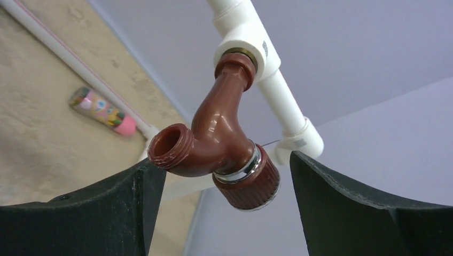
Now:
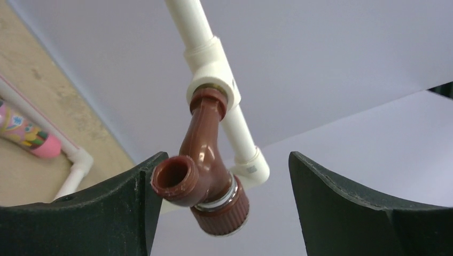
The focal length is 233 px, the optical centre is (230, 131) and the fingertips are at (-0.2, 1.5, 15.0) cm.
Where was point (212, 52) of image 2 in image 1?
[240, 13]
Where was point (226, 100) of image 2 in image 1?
[253, 65]
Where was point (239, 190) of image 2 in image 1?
[263, 162]
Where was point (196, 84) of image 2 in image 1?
[222, 49]
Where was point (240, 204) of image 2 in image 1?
[266, 176]
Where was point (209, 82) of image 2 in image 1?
[235, 46]
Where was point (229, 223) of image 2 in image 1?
[253, 197]
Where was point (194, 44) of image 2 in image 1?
[220, 6]
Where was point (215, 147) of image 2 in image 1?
[233, 115]
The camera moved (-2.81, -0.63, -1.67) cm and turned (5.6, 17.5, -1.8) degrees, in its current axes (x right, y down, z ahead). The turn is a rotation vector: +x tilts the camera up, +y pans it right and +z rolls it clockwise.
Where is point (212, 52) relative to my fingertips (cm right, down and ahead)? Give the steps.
Match in image 1: (240, 13)
Lens distortion: small
Without the rotation = (240, 13) rotated by (-5.6, -17.5, 1.8) degrees = (172, 37)
Parallax in x = 172 − 212 = -40 px
Pixels from centre = 172 − 230 = -58 px
Depth = (focal length × move right − pixels from centre × move ahead) / parallax = (233 × (-2.81) − (-58) × (-1.67)) / (-40) = (-654.73 − 96.86) / (-40) = -751.59 / (-40) = 18.8 cm
Right of the camera = (x − centre x) × depth / focal length = (212 − 230) × 18.8 / 233 = -1.5 cm
Down from the camera = (y − centre y) × depth / focal length = (52 − 131) × 18.8 / 233 = -6.4 cm
Offset = (right, down, depth) − fingertips = (-1.5, -6.4, 18.8) − (-0.2, 1.5, 15.0) = (-1.3, -7.9, 3.8) cm
Between the fingers? no
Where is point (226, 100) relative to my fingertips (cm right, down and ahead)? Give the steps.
Match in image 1: (253, 65)
Lens distortion: small
Without the rotation = (253, 65) rotated by (-5.6, -17.5, 1.8) degrees = (183, 88)
Parallax in x = 183 − 226 = -43 px
Pixels from centre = 183 − 230 = -47 px
Depth = (focal length × move right − pixels from centre × move ahead) / parallax = (233 × (-2.81) − (-47) × (-1.67)) / (-43) = (-654.73 − 78.49) / (-43) = -733.22 / (-43) = 17.1 cm
Right of the camera = (x − centre x) × depth / focal length = (226 − 230) × 17.1 / 233 = -0.3 cm
Down from the camera = (y − centre y) × depth / focal length = (100 − 131) × 17.1 / 233 = -2.3 cm
Offset = (right, down, depth) − fingertips = (-0.3, -2.3, 17.1) − (-0.2, 1.5, 15.0) = (-0.1, -3.8, 2.1) cm
Between the fingers? no
